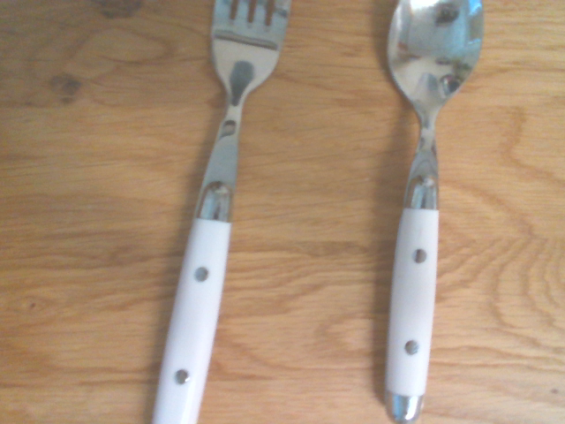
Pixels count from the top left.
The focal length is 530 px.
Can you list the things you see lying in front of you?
A fork and a spoon
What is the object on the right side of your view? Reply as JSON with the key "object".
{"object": "spoon"}
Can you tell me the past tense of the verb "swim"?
Swam
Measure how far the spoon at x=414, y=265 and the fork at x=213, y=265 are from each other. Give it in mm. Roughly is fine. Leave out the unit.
70
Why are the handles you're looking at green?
The handles aren't green; they're white with metal rivets.
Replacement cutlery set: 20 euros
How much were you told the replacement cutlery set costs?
20 euros
